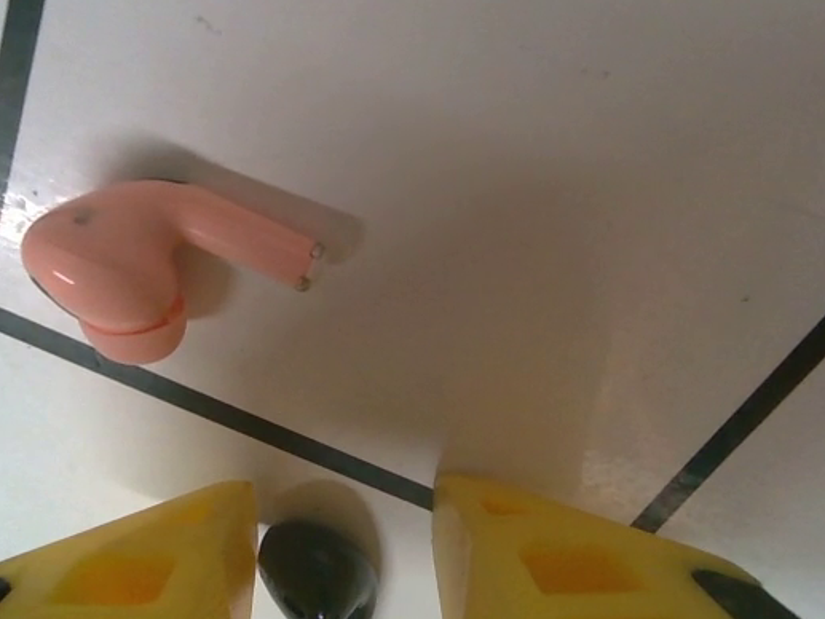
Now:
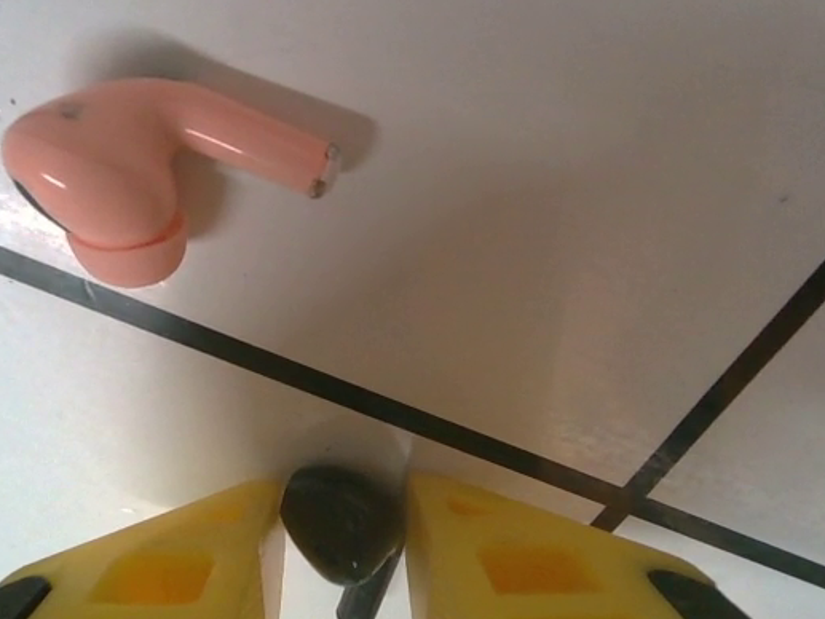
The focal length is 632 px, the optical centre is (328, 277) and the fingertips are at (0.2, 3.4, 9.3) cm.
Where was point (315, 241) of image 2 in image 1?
[305, 325]
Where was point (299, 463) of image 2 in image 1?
[289, 519]
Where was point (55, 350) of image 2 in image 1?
[67, 409]
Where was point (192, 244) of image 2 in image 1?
[191, 325]
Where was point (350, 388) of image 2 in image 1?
[338, 454]
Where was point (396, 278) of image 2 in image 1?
[381, 359]
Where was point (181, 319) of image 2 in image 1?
[183, 388]
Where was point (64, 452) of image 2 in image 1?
[75, 500]
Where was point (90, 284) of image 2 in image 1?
[99, 354]
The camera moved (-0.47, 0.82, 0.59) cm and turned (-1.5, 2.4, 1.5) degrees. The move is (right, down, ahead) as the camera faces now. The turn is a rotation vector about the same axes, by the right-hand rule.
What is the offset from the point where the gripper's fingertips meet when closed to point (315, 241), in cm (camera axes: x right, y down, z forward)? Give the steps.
Match in image 1: (305, 325)
Lens distortion: small
Without the rotation = (305, 325) rotated by (1.5, -2.4, -1.5) degrees = (280, 309)
Shift in y = 309 - 241 = 68 px
Pixels from centre = 309 - 277 = 32 px
Depth = (focal length * move down - pixels from centre * move ahead) / shift = (632 * 0.82 - 32 * 0.59) / 68 = (518.24 - 18.88) / 68 = 499.36 / 68 = 7.3 cm
Right of the camera = (x - centre x) * depth / focal length = (315 - 328) * 7.3 / 632 = -0.2 cm
Down from the camera = (y - centre y) * depth / focal length = (241 - 277) * 7.3 / 632 = -0.4 cm
From the fingertips = (right, down, depth) - fingertips = (-0.2, -0.4, 7.3) - (0.2, 3.4, 9.3) = (-0.4, -3.8, -2.0) cm
Would closing now pinch that exact spot? no
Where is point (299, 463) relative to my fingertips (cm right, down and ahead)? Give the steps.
Match in image 1: (289, 519)
Lens distortion: small
Without the rotation = (289, 519) rotated by (1.5, -2.4, -1.5) degrees = (269, 502)
Shift in y = 502 - 463 = 39 px
Pixels from centre = 502 - 277 = 225 px
Depth = (focal length * move down - pixels from centre * move ahead) / shift = (632 * 0.82 - 225 * 0.59) / 39 = (518.24 - 132.75) / 39 = 385.49 / 39 = 9.9 cm
Right of the camera = (x - centre x) * depth / focal length = (299 - 328) * 9.9 / 632 = -0.5 cm
Down from the camera = (y - centre y) * depth / focal length = (463 - 277) * 9.9 / 632 = 2.9 cm
From the fingertips = (right, down, depth) - fingertips = (-0.5, 2.9, 9.9) - (0.2, 3.4, 9.3) = (-0.7, -0.5, 0.6) cm
Would closing now pinch that exact spot? maybe
